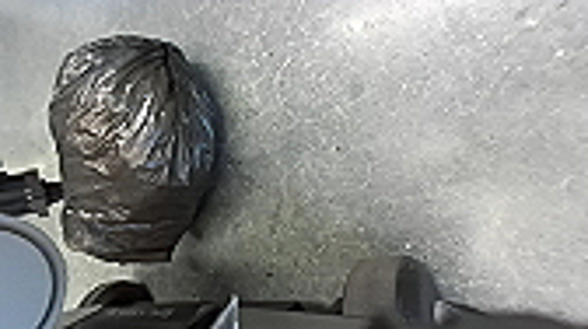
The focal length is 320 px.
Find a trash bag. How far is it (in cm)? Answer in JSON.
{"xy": [131, 148], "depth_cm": 40.0}
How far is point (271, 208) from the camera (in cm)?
48.1
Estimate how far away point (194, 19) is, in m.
0.53
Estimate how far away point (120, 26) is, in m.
0.64
